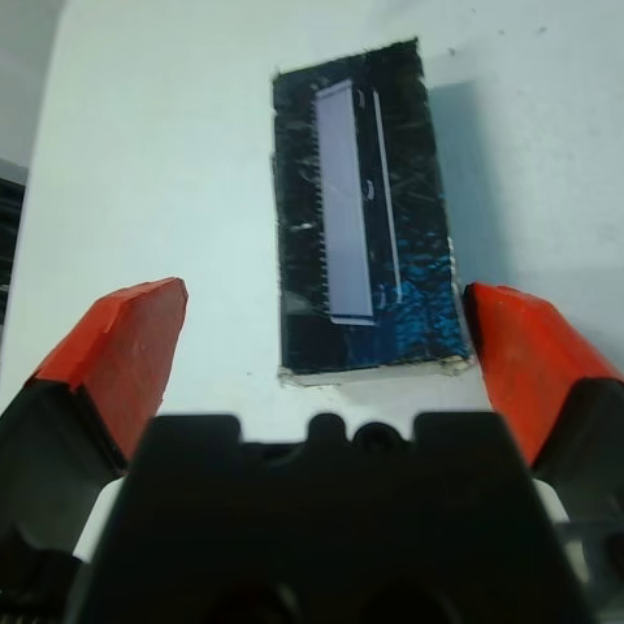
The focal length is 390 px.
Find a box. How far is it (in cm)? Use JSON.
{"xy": [367, 269], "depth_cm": 12.9}
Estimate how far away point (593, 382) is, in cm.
7.3
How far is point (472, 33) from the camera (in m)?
0.17
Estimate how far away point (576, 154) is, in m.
0.13
